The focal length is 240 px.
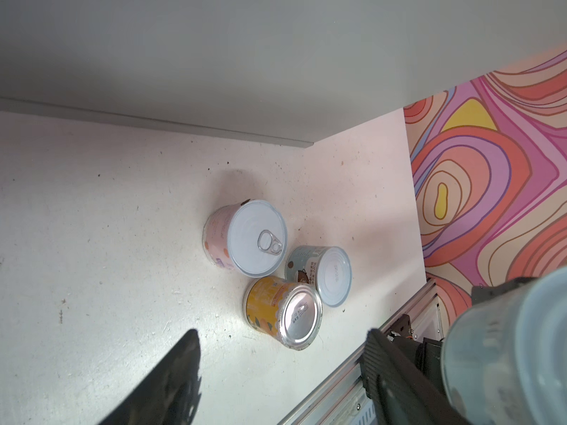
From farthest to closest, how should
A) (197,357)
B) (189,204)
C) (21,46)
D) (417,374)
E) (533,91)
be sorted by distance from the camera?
1. (533,91)
2. (189,204)
3. (21,46)
4. (197,357)
5. (417,374)

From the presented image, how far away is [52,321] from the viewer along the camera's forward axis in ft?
0.627

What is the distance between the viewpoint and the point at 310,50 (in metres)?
0.151

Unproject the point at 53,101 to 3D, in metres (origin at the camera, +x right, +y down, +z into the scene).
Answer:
(-0.176, -0.079, 0.181)

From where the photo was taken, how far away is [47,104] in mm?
183

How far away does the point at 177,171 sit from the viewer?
258 mm

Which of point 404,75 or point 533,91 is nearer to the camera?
point 404,75

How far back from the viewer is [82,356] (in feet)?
0.659

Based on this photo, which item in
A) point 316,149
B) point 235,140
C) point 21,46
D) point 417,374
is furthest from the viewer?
point 316,149

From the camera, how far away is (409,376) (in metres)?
0.069

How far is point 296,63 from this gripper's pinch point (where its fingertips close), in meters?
0.162

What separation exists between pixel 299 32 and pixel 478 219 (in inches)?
27.07

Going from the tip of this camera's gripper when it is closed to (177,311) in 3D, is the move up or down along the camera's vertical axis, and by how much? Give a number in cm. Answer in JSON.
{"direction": "down", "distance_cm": 4.7}

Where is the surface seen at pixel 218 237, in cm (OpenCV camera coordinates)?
(-6.5, 2.3, 24.0)

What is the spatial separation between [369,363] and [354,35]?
0.535 ft

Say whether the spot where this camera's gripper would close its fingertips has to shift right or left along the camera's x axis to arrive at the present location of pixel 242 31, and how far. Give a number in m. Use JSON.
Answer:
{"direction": "left", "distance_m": 0.022}

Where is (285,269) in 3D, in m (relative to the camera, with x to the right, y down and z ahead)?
(0.004, 0.077, 0.347)

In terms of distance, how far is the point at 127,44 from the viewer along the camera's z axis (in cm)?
13.1

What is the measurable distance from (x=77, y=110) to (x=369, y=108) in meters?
0.276

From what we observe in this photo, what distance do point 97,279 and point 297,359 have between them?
0.899ft

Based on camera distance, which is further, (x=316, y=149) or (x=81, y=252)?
(x=316, y=149)

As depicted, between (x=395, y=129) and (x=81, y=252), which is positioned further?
(x=395, y=129)

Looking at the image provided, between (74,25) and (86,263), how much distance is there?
0.170 meters

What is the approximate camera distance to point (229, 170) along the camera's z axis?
11.78 inches

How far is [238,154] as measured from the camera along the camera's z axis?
1.010 ft

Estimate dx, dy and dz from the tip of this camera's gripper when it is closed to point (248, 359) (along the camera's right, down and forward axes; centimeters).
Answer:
(-4.2, 12.3, 20.6)

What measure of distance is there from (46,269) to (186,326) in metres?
0.129
